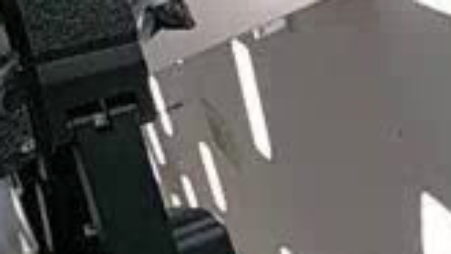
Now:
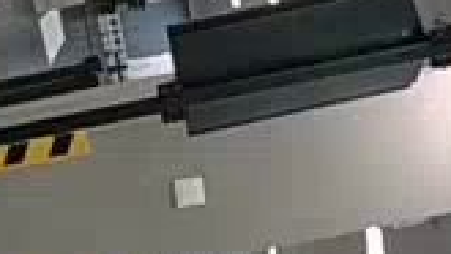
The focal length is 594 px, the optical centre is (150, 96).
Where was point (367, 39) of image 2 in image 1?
out of view
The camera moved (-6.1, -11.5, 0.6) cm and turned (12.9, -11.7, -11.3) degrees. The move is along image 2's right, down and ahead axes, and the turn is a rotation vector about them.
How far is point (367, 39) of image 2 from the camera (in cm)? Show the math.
Same point in image 1: out of view, so can't triangulate
Depth by eye: about 167.2 cm
